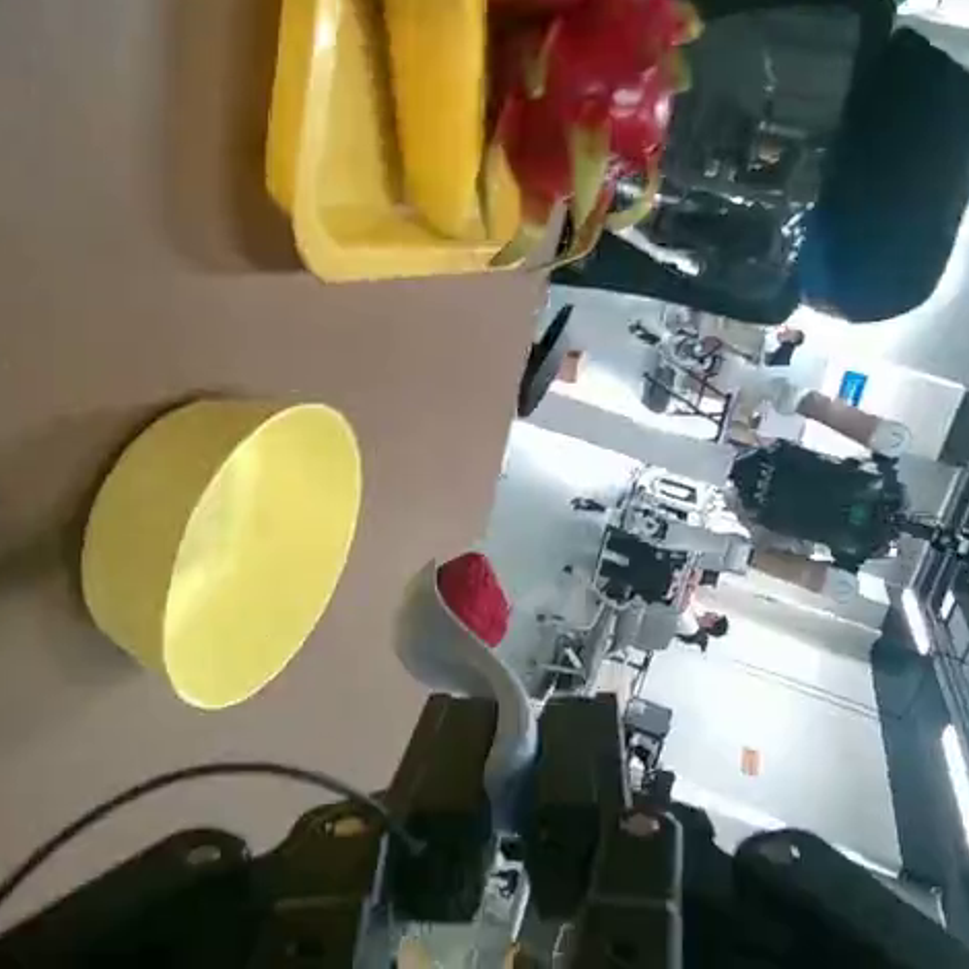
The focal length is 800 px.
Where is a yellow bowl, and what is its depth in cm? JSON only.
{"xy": [221, 526], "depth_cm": 32.1}
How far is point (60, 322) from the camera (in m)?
0.233
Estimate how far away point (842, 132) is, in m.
1.144
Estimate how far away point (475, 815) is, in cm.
11.2
